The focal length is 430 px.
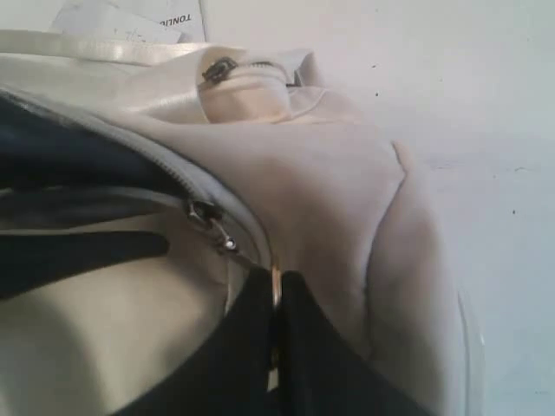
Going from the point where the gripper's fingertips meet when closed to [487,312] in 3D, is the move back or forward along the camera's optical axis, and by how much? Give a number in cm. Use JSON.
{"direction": "forward", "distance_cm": 14.9}

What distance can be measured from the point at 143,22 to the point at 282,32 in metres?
0.12

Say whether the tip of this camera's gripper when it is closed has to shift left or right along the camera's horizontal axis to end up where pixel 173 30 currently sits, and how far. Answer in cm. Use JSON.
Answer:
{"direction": "left", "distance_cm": 8.4}

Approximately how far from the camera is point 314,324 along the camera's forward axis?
0.09 m

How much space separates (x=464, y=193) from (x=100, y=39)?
309mm

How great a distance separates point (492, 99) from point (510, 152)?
0.04 m

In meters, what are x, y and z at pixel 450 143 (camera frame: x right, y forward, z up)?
(0.120, 0.297, 0.031)

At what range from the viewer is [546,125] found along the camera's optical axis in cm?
28.9

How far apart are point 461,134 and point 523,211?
6.4 cm

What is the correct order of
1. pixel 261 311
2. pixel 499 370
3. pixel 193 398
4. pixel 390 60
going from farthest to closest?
pixel 390 60
pixel 499 370
pixel 261 311
pixel 193 398

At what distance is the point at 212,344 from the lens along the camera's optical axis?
7.8cm

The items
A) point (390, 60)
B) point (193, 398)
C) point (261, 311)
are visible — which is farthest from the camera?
point (390, 60)

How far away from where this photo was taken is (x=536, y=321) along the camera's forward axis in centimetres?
26.3

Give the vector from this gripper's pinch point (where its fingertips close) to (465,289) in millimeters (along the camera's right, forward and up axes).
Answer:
(120, 153, -32)

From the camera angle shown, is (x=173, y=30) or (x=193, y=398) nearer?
(x=193, y=398)

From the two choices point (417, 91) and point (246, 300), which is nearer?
point (246, 300)

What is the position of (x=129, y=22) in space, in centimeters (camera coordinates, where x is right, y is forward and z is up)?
(-12.5, 36.7, 14.2)

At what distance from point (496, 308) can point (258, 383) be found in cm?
24.7

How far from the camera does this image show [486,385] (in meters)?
0.26

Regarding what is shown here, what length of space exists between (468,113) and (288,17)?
155 millimetres

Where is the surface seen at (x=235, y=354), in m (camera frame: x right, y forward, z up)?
(-0.007, 0.076, -0.029)

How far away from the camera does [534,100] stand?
29.4 centimetres

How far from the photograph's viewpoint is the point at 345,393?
2.56 inches

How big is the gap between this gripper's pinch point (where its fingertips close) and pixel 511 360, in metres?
0.21

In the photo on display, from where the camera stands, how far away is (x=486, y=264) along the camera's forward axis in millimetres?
275

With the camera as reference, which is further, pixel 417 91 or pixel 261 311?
pixel 417 91

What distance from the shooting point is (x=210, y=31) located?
13.77 inches
